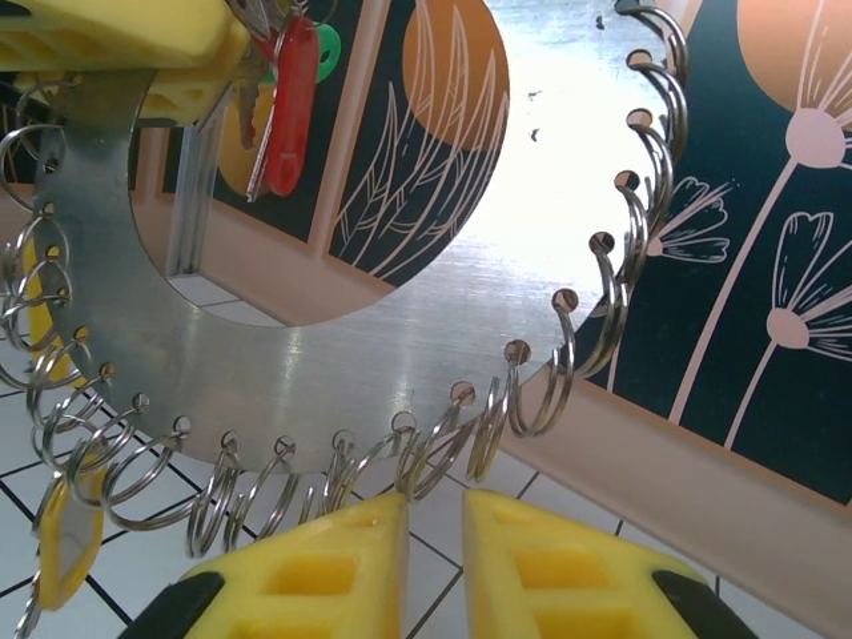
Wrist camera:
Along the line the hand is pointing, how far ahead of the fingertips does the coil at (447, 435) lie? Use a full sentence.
Only counting the approach direction, the coil at (447, 435) is forward of the fingertip plane by 17 millimeters.
